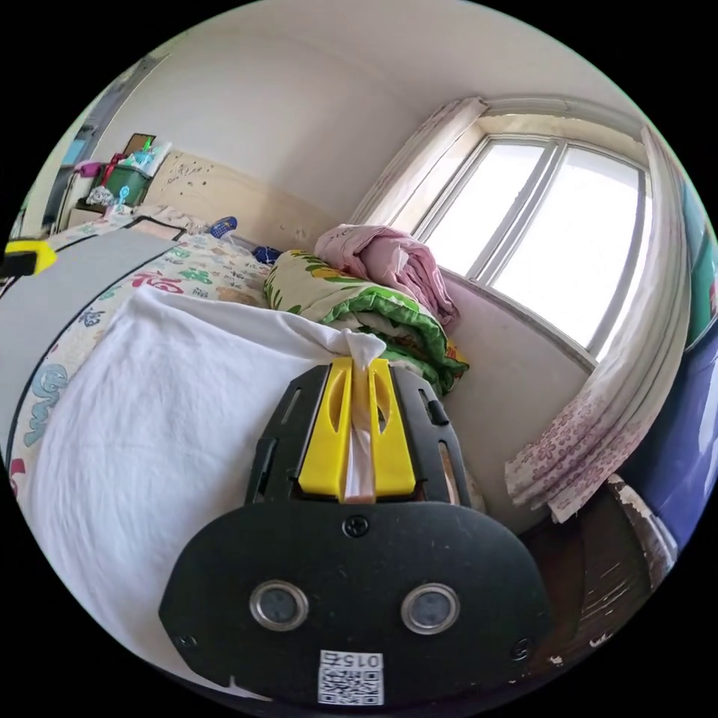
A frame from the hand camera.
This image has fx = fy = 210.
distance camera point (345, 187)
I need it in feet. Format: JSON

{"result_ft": 6.5}

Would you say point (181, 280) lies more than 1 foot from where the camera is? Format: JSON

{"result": true}

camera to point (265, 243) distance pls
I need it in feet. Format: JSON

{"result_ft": 6.7}

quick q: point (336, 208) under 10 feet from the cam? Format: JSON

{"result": true}

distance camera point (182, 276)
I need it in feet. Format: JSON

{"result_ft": 2.5}

